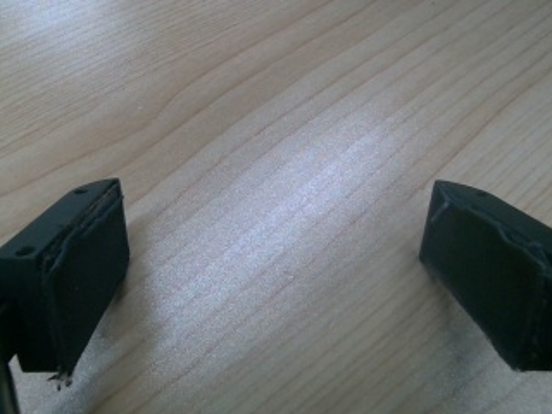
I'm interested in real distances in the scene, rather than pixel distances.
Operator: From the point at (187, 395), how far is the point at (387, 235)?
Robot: 6.9 centimetres
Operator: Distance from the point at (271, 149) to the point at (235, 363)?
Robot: 6.4 centimetres
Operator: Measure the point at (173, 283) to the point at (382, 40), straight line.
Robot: 11.6 centimetres
